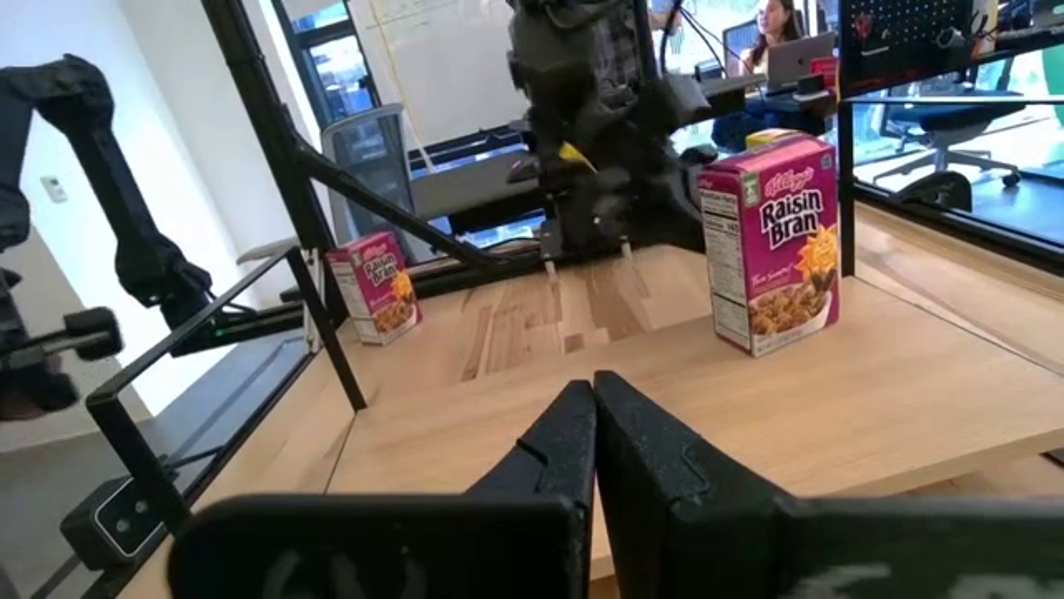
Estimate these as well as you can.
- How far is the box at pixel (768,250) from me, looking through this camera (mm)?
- About 333mm
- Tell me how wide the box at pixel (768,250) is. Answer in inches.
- About 3.1in
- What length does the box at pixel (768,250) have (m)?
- About 0.135m
